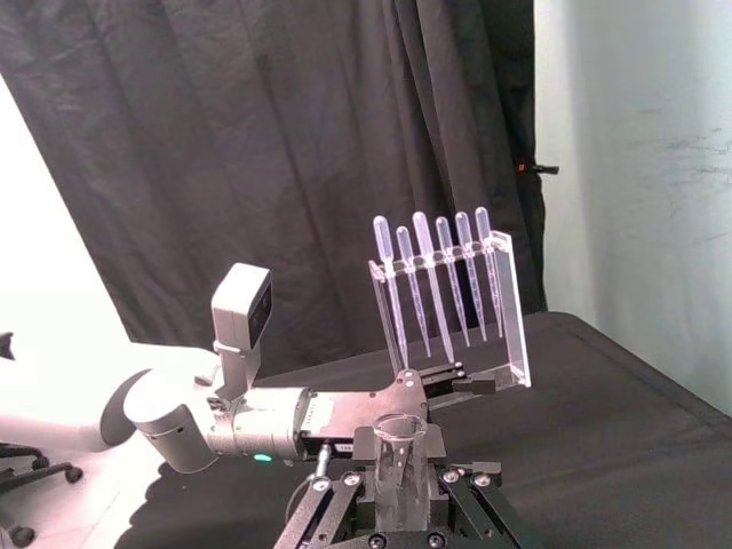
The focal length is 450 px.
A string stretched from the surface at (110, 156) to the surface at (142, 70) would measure 0.25m.
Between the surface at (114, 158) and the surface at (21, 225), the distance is 0.76m.
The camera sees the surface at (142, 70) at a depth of 1.13m.
